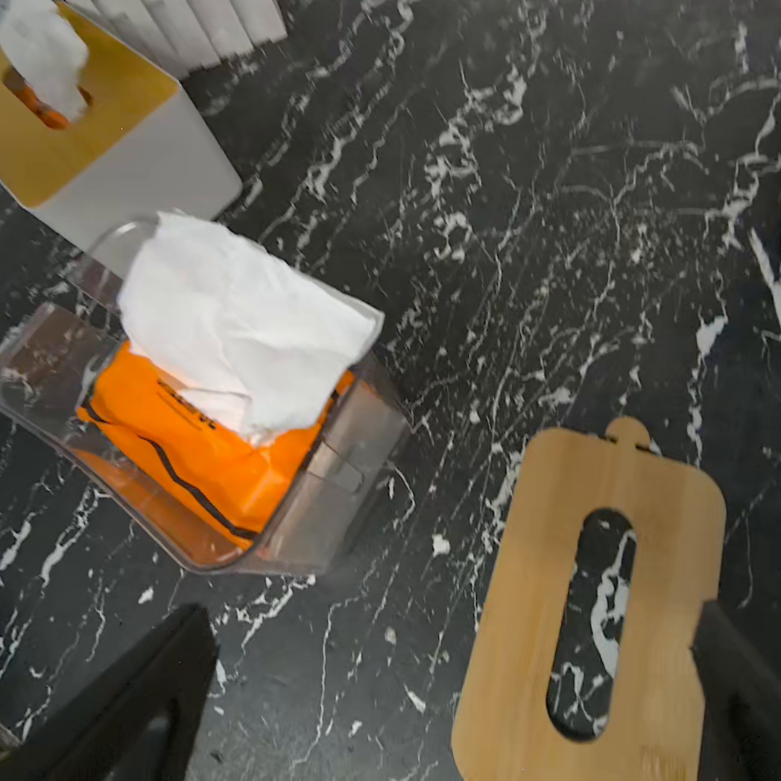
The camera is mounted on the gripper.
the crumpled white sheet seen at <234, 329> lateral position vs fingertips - Left 11 cm
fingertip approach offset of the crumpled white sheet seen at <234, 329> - 16 cm
